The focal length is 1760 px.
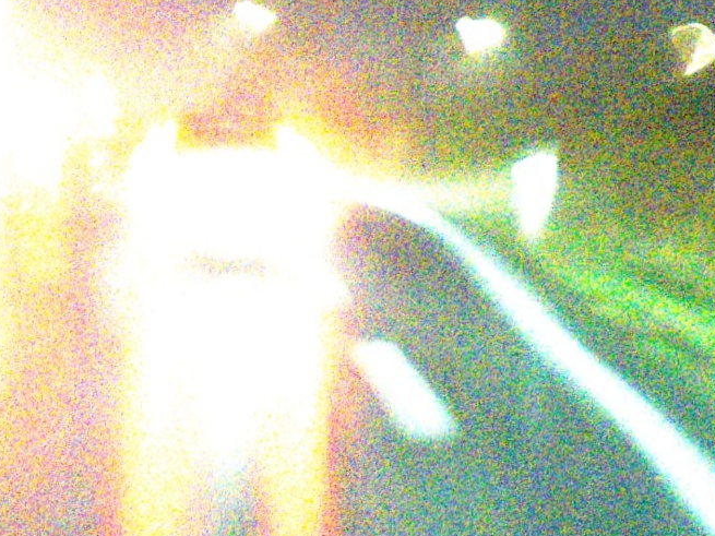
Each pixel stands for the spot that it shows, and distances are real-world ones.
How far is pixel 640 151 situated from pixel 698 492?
22.9 meters

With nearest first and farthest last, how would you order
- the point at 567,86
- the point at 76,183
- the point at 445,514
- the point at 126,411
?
the point at 445,514, the point at 126,411, the point at 76,183, the point at 567,86

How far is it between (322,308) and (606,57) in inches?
791

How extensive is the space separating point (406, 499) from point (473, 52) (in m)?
36.3

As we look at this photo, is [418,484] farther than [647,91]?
No

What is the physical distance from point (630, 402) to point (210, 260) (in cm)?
685

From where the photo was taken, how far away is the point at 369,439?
8.05 meters

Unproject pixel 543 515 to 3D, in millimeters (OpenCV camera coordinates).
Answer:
(703, 893, 6817)

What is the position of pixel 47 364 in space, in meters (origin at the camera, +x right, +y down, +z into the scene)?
(-1.81, 0.53, 10.32)

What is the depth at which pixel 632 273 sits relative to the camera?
16.6 meters

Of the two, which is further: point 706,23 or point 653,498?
point 706,23

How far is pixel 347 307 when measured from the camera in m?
13.3

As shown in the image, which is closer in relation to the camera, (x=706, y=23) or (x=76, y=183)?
(x=76, y=183)

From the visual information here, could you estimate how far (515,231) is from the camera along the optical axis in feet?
73.2

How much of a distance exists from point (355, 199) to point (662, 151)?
14.6m

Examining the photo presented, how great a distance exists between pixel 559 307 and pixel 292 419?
3576 millimetres

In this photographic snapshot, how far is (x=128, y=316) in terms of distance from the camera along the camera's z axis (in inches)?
513

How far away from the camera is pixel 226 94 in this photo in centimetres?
1568

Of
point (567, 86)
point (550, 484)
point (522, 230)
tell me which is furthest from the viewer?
point (567, 86)

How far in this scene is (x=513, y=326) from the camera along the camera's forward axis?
12.7 m

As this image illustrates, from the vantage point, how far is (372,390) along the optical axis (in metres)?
9.51

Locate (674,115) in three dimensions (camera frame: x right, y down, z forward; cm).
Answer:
(528, -244, 2939)

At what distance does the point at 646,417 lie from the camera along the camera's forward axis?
28.8 feet
